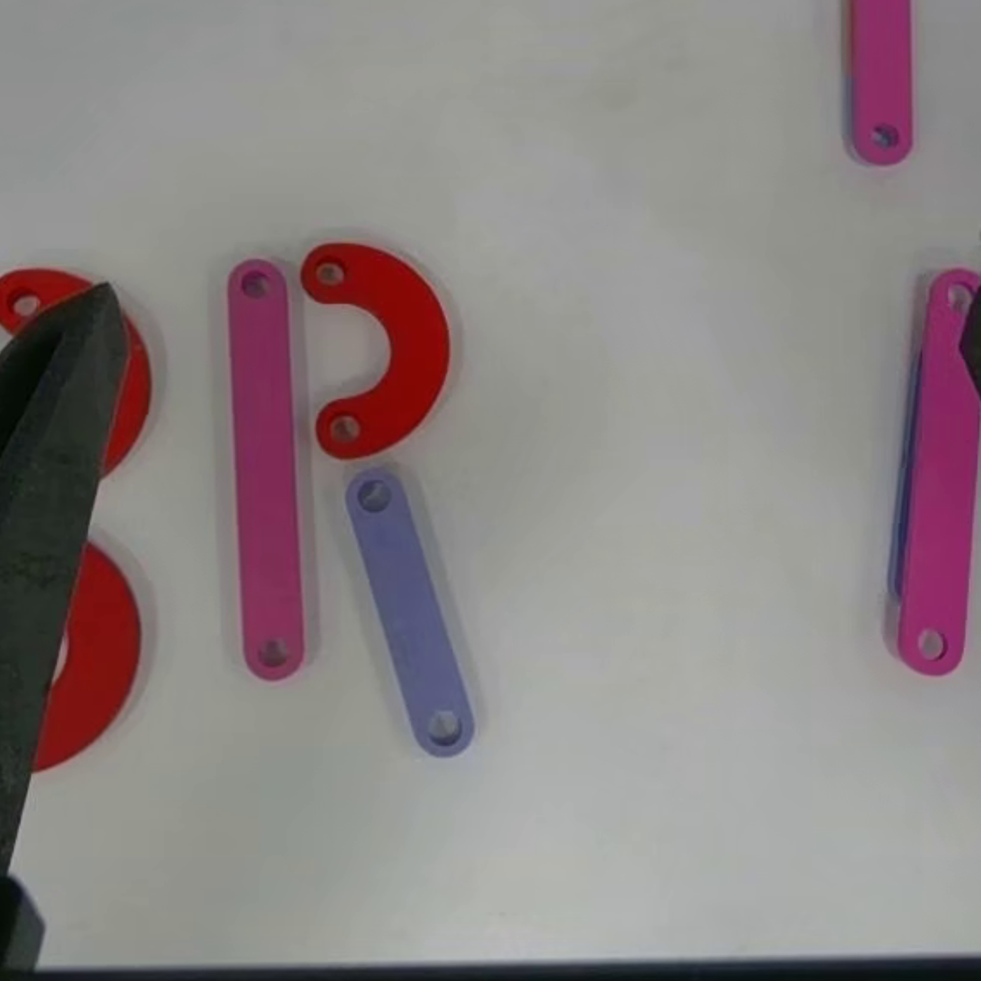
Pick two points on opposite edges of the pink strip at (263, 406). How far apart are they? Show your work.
Physical span ≈ 13.0 cm
Opposite edges: (257, 259), (275, 679)
Span in pixels = √((275 − 257)² + (679 − 259)²) = 420 px
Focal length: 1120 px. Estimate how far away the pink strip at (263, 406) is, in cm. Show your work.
Distance from the camera = focal length × physical span / span in pixels = 1120 × 13.0 / 420 = 34.7 cm
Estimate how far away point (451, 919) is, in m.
0.319
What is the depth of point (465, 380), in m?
0.357
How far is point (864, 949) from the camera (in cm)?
32.4
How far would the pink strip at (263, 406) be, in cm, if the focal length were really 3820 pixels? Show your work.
Distance from the camera = focal length × physical span / span in pixels = 3820 × 13.0 / 420 = 118.2 cm
